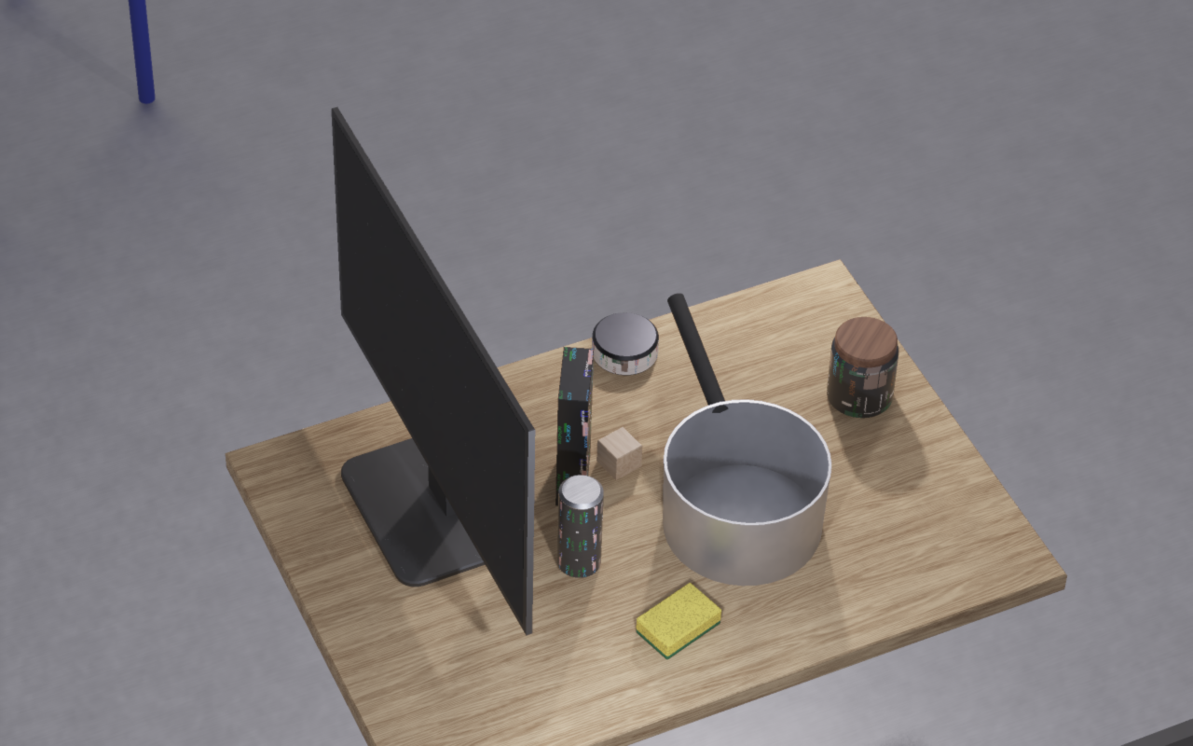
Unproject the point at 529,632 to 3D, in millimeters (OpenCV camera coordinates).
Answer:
(-77, 298, 3759)

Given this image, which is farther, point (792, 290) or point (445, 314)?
point (792, 290)

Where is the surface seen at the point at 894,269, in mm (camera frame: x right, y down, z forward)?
(479, -167, 5255)

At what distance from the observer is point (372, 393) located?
16.542ft

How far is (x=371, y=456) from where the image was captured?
403.0 centimetres

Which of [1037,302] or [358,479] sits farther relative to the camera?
[1037,302]

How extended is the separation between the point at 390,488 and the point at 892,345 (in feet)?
2.116

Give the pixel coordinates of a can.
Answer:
(580, 526)

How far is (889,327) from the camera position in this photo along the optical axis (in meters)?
4.067

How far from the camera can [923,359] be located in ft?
16.793

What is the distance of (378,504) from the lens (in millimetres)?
3977

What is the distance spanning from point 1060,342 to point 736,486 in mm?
1276

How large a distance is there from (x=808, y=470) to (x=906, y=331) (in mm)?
1210

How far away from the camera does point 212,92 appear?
550.8 centimetres

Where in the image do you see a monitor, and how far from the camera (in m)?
(441,399), 3.789 m

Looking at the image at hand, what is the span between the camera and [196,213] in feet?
17.412

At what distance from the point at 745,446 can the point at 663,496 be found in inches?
4.67

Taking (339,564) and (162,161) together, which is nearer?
(339,564)

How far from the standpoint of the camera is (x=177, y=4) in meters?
5.663
